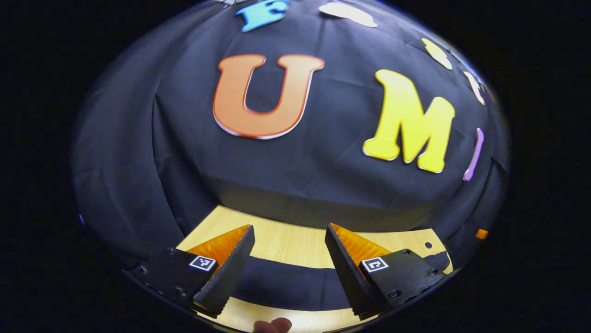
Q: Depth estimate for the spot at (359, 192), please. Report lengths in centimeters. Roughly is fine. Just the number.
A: 41
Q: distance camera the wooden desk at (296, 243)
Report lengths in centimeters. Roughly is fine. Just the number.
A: 44
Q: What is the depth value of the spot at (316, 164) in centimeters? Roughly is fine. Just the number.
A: 39
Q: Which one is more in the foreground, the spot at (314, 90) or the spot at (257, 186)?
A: spot at (314, 90)
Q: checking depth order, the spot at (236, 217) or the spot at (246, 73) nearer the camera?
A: spot at (246, 73)
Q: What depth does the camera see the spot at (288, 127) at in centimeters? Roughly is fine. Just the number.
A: 37
